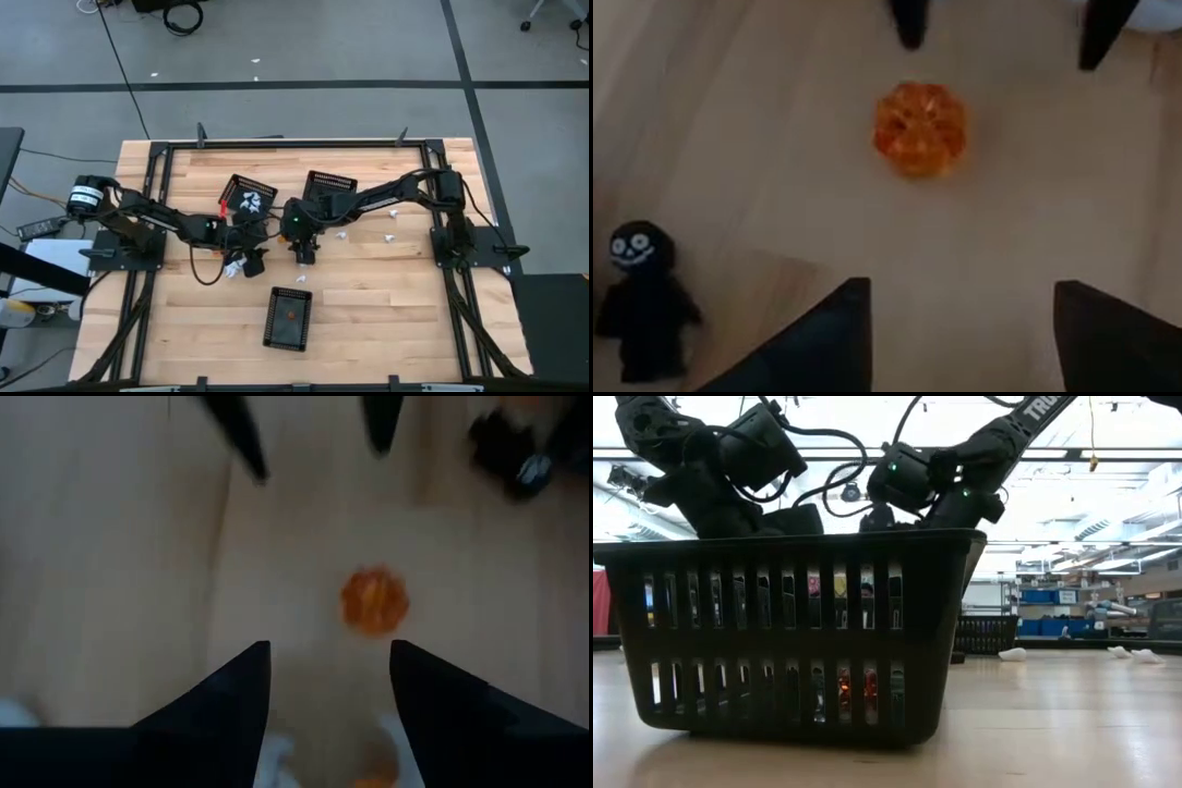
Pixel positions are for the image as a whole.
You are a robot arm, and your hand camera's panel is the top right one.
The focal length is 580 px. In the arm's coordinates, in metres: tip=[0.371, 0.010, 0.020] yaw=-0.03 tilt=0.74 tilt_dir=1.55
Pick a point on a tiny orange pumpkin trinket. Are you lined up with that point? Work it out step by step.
Tiny orange pumpkin trinket: at (921, 129)
Going straight down, the gripper lands at: (971, 335)
Error right in the picture ≈ -0.011 m
Error up in the picture ≈ 0.048 m
Picture right, in the arm's axes = (cos(yaw), sin(yaw)) = (cos(-0.03), sin(-0.03)) = (1.000, -0.030)
Picture up, in the arm's axes = (-sin(yaw), cos(yaw)) = (0.030, 1.000)
Move = error right × picture right + error up × picture up = -0.011 × (1.000, -0.030) + 0.048 × (0.030, 1.000) = (-0.010, 0.048) m
Target = tip + move = (0.371, 0.010) + (-0.010, 0.048) = (0.361, 0.058) m
Length of the move = √((-0.010)² + 0.048²) = 0.049 m
Lined up (within 0.02 m)? 0.049 ≥ 0.02, so no
